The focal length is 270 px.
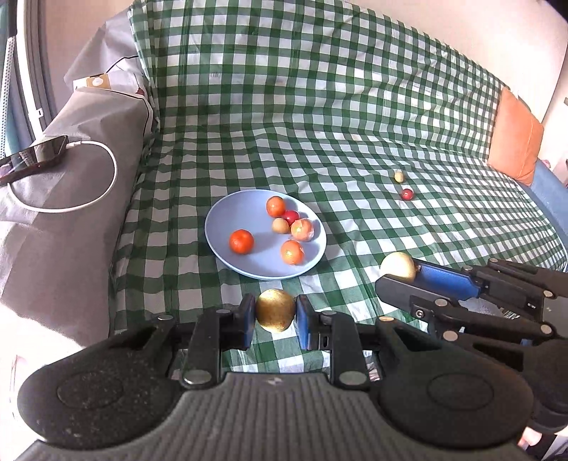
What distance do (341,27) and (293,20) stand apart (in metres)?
0.14

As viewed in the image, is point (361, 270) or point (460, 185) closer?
point (361, 270)

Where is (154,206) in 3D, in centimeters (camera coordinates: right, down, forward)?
(-21.4, -5.2, 42.7)

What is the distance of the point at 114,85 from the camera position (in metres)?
0.45

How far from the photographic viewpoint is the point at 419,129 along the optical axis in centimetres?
77.0

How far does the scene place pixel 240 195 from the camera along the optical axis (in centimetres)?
45.8

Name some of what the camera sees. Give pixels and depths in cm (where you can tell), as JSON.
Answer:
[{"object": "checked cloth", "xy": [319, 106], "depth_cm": 68.4}, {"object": "phone", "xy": [36, 156]}, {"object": "light blue plate", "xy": [227, 220], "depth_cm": 42.4}, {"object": "small tan fruit", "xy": [399, 176], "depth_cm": 61.3}, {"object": "orange cushion", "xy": [514, 141]}, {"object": "golden-yellow round fruit", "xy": [275, 310], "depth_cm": 13.0}]

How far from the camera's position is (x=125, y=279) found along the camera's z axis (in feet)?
1.03

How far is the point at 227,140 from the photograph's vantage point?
2.023 feet

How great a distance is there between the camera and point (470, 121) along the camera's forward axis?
787 millimetres

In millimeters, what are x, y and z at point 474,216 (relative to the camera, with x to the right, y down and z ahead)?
(562, -58, 595)

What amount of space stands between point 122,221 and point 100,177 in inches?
3.81

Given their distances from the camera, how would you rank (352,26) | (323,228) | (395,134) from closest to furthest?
(323,228) → (352,26) → (395,134)

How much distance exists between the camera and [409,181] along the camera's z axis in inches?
24.98

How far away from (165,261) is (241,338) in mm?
300

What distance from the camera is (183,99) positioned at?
22.91 inches

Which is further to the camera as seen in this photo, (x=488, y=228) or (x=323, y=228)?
(x=488, y=228)

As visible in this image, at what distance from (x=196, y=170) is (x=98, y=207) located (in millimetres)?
267
